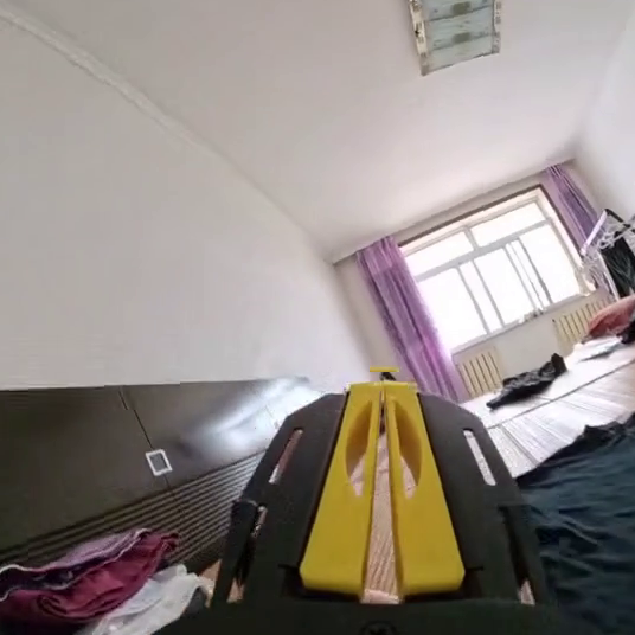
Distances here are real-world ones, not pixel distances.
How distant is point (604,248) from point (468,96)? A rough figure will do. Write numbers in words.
Two hundred twenty-four centimetres

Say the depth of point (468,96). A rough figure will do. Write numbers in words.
Three hundred three centimetres

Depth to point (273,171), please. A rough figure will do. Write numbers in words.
Three hundred fifty-nine centimetres

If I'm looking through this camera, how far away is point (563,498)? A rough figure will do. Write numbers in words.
Thirty-five centimetres

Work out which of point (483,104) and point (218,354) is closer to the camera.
Point (218,354)

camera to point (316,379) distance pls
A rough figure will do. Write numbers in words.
Two hundred ninety-one centimetres

